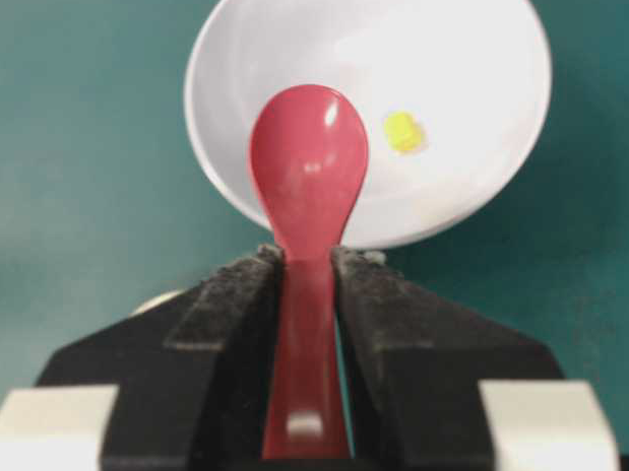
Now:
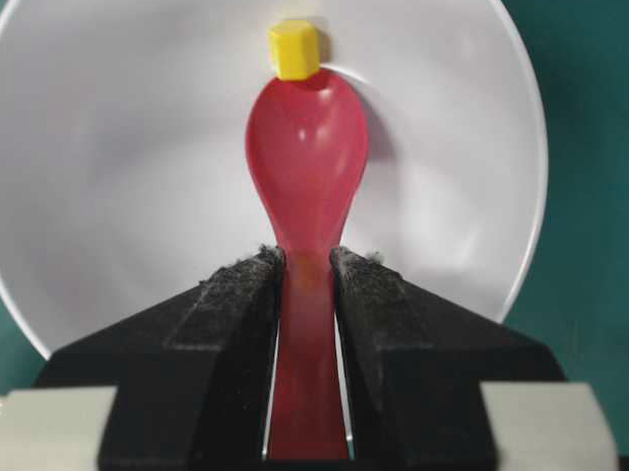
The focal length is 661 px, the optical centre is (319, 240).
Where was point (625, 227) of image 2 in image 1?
[626, 151]
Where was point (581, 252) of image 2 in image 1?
[598, 169]
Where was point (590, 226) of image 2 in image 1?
[601, 152]
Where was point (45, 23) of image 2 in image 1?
[230, 20]
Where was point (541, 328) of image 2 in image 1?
[579, 223]
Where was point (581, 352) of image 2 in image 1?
[614, 238]
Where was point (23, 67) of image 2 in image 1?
[216, 44]
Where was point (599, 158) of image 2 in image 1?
[596, 110]
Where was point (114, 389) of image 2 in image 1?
on the gripper
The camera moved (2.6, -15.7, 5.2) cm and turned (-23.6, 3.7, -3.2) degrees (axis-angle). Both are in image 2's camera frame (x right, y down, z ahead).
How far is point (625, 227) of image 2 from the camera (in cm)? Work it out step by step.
Same point in image 1: (626, 151)
Lens distortion: small
Without the rotation = (626, 151) rotated by (23.6, -3.7, 3.2) degrees = (630, -133)
Parallax in y = -133 - 227 = -360 px
Pixels from centre = -133 - 240 = -373 px
Depth = (focal length * move down - pixels from centre * move ahead) / parallax = (661 * (-15.7) - (-373) * 5.2) / (-360) = (-10377.7 - (-1939.6)) / (-360) = -8438.1 / (-360) = 23.4 cm
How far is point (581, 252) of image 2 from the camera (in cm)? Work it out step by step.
Same point in image 1: (598, 169)
Lens distortion: small
Without the rotation = (598, 169) rotated by (23.6, -3.7, 3.2) degrees = (595, -113)
Parallax in y = -113 - 252 = -365 px
Pixels from centre = -113 - 240 = -353 px
Depth = (focal length * move down - pixels from centre * move ahead) / parallax = (661 * (-15.7) - (-353) * 5.2) / (-365) = (-10377.7 - (-1835.6)) / (-365) = -8542.1 / (-365) = 23.4 cm
